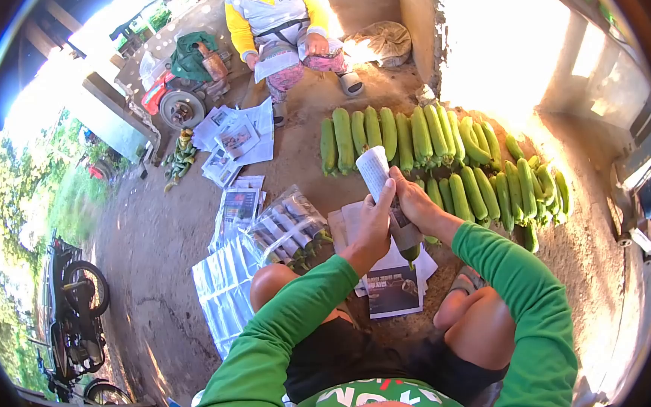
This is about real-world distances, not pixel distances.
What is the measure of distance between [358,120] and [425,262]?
601 millimetres

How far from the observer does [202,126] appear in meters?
1.30

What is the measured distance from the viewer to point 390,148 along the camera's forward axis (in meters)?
0.82

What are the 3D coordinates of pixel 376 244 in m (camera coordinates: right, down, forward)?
(0.089, 0.071, 0.389)

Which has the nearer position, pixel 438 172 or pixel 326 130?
pixel 438 172

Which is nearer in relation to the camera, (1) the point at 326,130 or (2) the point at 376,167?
(2) the point at 376,167

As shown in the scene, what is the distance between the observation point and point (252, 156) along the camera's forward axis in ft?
3.55

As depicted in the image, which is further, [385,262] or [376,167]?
[385,262]

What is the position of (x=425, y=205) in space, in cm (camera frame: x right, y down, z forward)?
(17.1, 0.3, 37.1)

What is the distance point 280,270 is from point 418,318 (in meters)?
0.56

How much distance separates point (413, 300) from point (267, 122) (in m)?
1.06

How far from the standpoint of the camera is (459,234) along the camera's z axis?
321 mm

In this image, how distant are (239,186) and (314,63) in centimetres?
65.5

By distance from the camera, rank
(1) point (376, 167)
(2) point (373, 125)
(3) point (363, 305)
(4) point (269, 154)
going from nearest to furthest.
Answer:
(1) point (376, 167) < (3) point (363, 305) < (2) point (373, 125) < (4) point (269, 154)

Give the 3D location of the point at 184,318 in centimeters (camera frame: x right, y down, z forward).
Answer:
(-75.6, 61.0, 95.0)

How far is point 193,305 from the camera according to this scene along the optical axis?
0.94m

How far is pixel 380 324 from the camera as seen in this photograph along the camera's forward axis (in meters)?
0.73

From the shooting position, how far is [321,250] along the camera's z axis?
0.84 metres

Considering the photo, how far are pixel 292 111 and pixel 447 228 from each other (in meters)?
1.04

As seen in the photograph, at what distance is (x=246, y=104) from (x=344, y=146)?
2.485 feet

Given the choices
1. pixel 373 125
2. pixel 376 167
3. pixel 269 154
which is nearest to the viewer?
pixel 376 167

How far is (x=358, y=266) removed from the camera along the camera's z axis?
0.39 metres

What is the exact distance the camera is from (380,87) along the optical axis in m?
1.06
